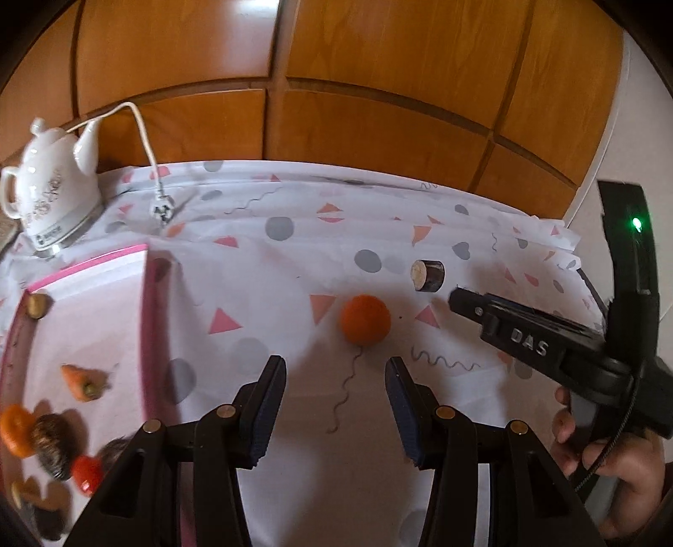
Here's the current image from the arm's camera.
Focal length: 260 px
### Tell me the distance from the viewpoint to the spot at (451, 298). [millimeters]
Roughly 183 mm.

### What's the camera's distance to the spot at (386, 500)? [millimeters]
The depth is 120 mm.

### Not the pixel distance, the real one: how far is the spot at (335, 428) from the spot at (386, 500)? [millimeters]
roughly 62 mm

### Need to know how much deeper the spot at (503, 203) is than the spot at (189, 234). [millimeters]
202 mm behind.

### Estimate the distance between the camera and the spot at (449, 214). [millimeters]
I'd say 381 mm.

### Which sits further from the lens, the spot at (335, 428) or the spot at (438, 169)?
Probably the spot at (438, 169).

### how far away is the spot at (189, 234) from the spot at (438, 169)
[millimeters]
About 413 mm, straight-line.

### What's the straight distance from the spot at (503, 203) over to the spot at (449, 214)? [millimeters]
Around 197 mm.

